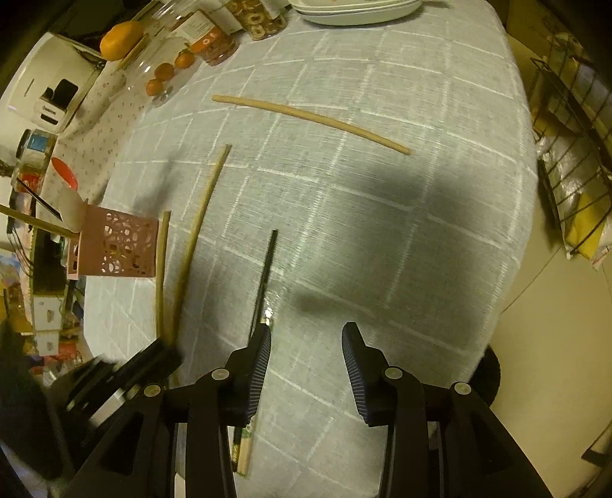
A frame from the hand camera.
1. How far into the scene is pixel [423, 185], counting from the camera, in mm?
138 mm.
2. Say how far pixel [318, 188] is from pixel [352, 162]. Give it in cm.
3.2 cm.
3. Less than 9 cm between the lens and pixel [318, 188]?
No.
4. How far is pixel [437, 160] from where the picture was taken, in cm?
13.4 cm.
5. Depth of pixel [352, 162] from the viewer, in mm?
157 mm.
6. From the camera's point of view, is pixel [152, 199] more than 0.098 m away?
Yes.
